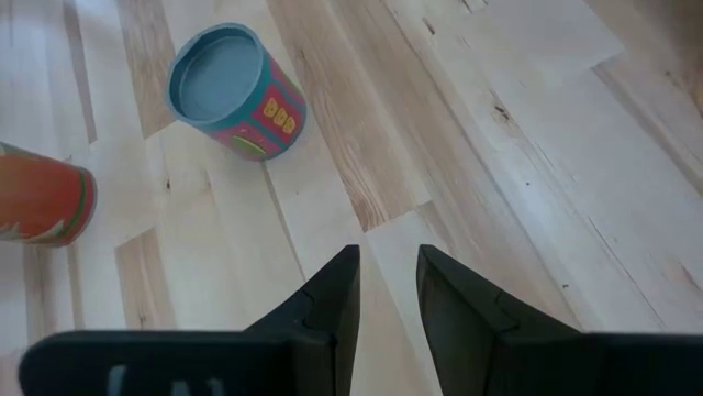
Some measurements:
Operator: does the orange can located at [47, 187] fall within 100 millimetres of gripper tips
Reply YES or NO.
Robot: NO.
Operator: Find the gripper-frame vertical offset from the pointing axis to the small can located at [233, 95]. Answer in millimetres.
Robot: The up/down move of the end effector in its own frame that lines it up with the small can located at [233, 95] is 41 millimetres up.
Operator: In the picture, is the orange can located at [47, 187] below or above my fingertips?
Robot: The orange can located at [47, 187] appears above the fingertips in the picture.
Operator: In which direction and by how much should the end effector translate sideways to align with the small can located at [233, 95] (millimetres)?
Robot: Best guess: 80 millimetres left.
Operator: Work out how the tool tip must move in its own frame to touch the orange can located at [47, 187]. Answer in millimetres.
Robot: It's 225 millimetres left, 22 millimetres down and 139 millimetres forward in the gripper's frame.
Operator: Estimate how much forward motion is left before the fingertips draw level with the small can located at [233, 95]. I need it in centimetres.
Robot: Around 11.4 centimetres forward.
